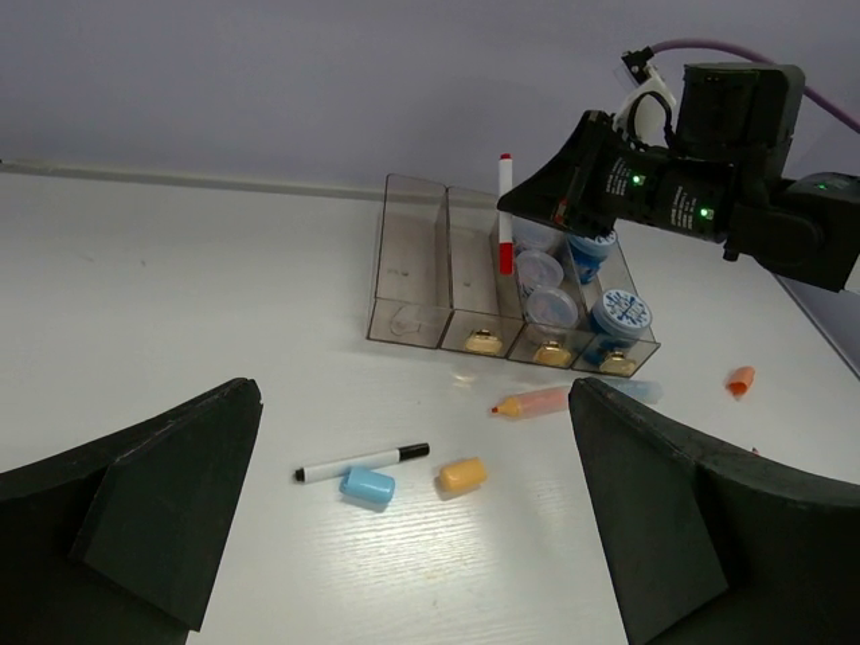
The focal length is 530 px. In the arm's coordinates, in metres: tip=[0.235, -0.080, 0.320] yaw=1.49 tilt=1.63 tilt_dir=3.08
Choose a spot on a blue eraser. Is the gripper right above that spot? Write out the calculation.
Blue eraser: at (367, 485)
Going straight down, the gripper lands at: (323, 638)
Error right in the image ≈ 0.020 m
Error up in the image ≈ 0.112 m
Image right, in the arm's axes = (cos(yaw), sin(yaw)) = (cos(1.49), sin(1.49)) = (0.081, 0.997)
Image up, in the arm's axes = (-sin(yaw), cos(yaw)) = (-0.997, 0.081)
Move = error right × image right + error up × image up = 0.020 × (0.081, 0.997) + 0.112 × (-0.997, 0.081) = (-0.110, 0.029) m
Target = tip + move = (0.235, -0.080) + (-0.110, 0.029) = (0.125, -0.051) m
Length of the move = √((-0.110)² + 0.029²) = 0.114 m
Lined up (within 0.02 m)? 0.114 ≥ 0.02, so no
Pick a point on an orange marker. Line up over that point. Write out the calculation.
Orange marker: at (531, 401)
Going straight down, the gripper lands at: (323, 638)
Error right in the image ≈ 0.182 m
Error up in the image ≈ 0.226 m
Image right, in the arm's axes = (cos(yaw), sin(yaw)) = (cos(1.49), sin(1.49)) = (0.081, 0.997)
Image up, in the arm's axes = (-sin(yaw), cos(yaw)) = (-0.997, 0.081)
Move = error right × image right + error up × image up = 0.182 × (0.081, 0.997) + 0.226 × (-0.997, 0.081) = (-0.211, 0.200) m
Target = tip + move = (0.235, -0.080) + (-0.211, 0.200) = (0.024, 0.120) m
Length of the move = √((-0.211)² + 0.200²) = 0.291 m
Lined up before the move (within 0.02 m)? 0.291 ≥ 0.02, so no
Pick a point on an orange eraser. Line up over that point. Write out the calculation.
Orange eraser: at (461, 473)
Going straight down, the gripper lands at: (323, 638)
Error right in the image ≈ 0.103 m
Error up in the image ≈ 0.133 m
Image right, in the arm's axes = (cos(yaw), sin(yaw)) = (cos(1.49), sin(1.49)) = (0.081, 0.997)
Image up, in the arm's axes = (-sin(yaw), cos(yaw)) = (-0.997, 0.081)
Move = error right × image right + error up × image up = 0.103 × (0.081, 0.997) + 0.133 × (-0.997, 0.081) = (-0.124, 0.113) m
Target = tip + move = (0.235, -0.080) + (-0.124, 0.113) = (0.111, 0.033) m
Length of the move = √((-0.124)² + 0.113²) = 0.168 m
Lined up before the move (within 0.02 m)? 0.168 ≥ 0.02, so no
